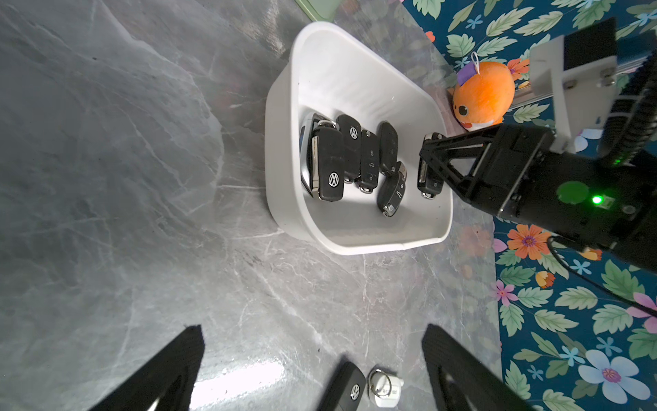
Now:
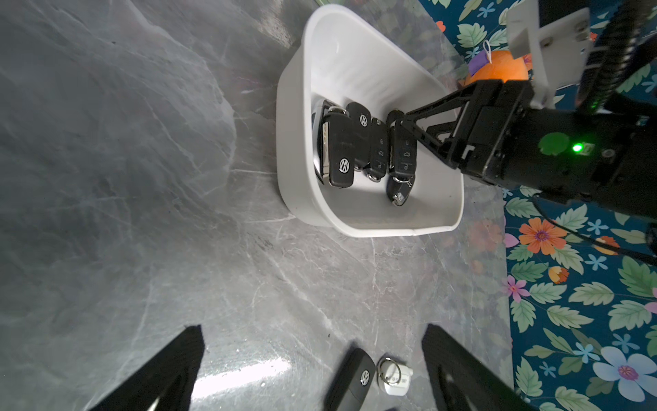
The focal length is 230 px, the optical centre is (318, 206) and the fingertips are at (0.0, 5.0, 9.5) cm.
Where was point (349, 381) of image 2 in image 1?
[339, 396]
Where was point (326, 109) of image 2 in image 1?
[315, 122]
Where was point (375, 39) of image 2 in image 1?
[366, 56]
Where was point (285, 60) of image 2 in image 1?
[274, 74]
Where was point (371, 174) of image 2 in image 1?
[362, 186]
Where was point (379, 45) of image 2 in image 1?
[370, 62]
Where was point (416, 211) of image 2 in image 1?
[407, 221]
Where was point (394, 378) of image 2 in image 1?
[384, 390]
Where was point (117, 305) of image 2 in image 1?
[97, 331]
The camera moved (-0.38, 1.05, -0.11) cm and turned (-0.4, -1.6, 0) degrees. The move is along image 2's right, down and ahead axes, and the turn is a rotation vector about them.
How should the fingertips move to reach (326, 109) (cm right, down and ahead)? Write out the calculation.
Match in image 1: (315, 122)
Lens distortion: small
With the camera's turn undone = (315, 122) rotated by (0.4, 1.6, 0) degrees = (321, 120)
Shift in y = 120 - 109 = 11 px
Pixels from centre = 120 - 206 = -86 px
Depth = (focal length * move down - pixels from centre * move ahead) / shift = (230 * 1.05 - (-86) * (-0.11)) / 11 = (241.5 - 9.46) / 11 = 232.04 / 11 = 21.1 cm
Right of the camera ≈ 0.7 cm
Down from the camera ≈ -8.4 cm
From the fingertips = (right, down, depth) - fingertips = (0.7, -8.4, 21.1) - (0.0, 5.0, 9.5) = (0.7, -13.4, 11.6) cm
Between the fingers? no
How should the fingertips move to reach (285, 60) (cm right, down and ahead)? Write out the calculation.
Match in image 1: (274, 74)
Lens distortion: small, but non-square pixels can throw off triangulation
Estimated depth ≈ 21.6 cm
Right of the camera ≈ -3.1 cm
Down from the camera ≈ -12.9 cm
From the fingertips = (right, down, depth) - fingertips = (-3.1, -12.9, 21.6) - (0.0, 5.0, 9.5) = (-3.1, -17.9, 12.1) cm
Between the fingers? no
